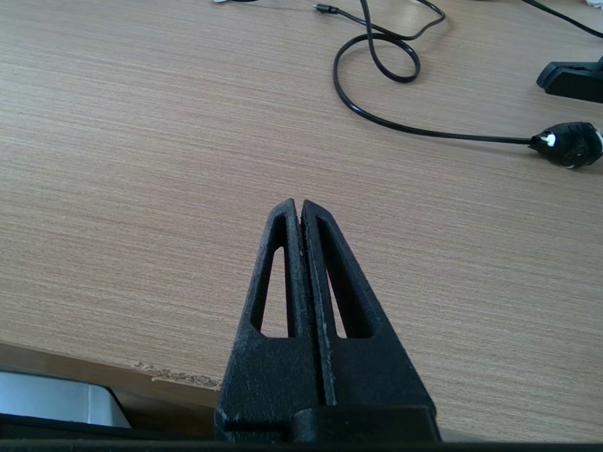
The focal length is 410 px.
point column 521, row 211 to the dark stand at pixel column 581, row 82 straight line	6.9 inches
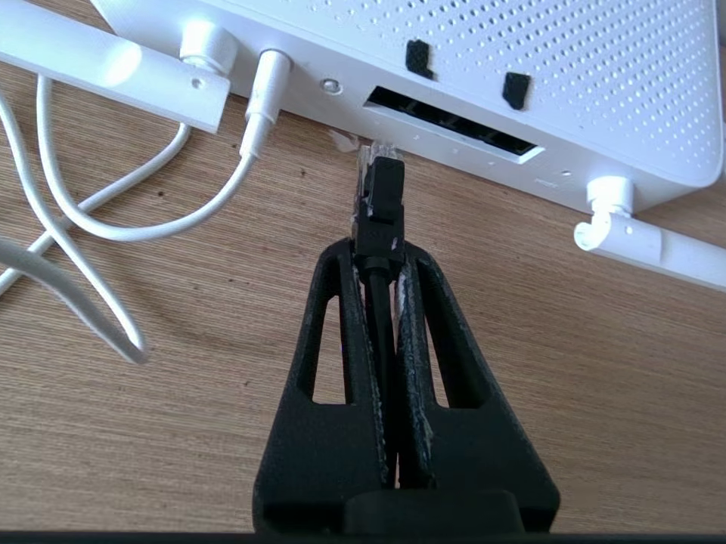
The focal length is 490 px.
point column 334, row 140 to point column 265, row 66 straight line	1.4 inches
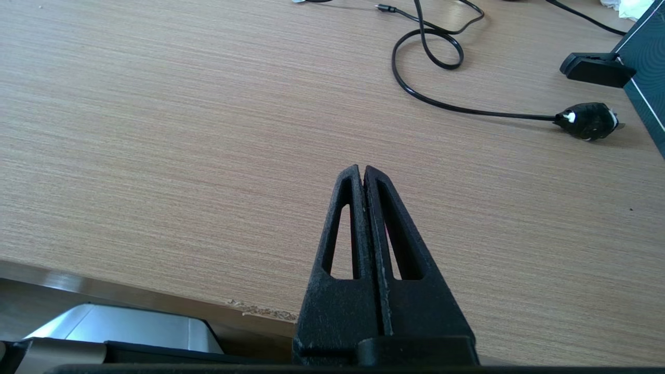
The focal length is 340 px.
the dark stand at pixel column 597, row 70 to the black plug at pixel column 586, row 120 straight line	4.1 inches
